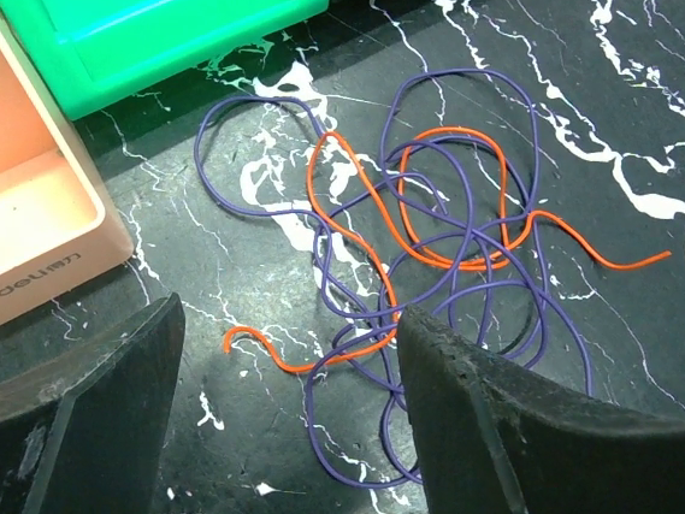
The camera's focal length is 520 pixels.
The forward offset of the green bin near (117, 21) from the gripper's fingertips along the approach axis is 11 cm.
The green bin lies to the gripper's left.
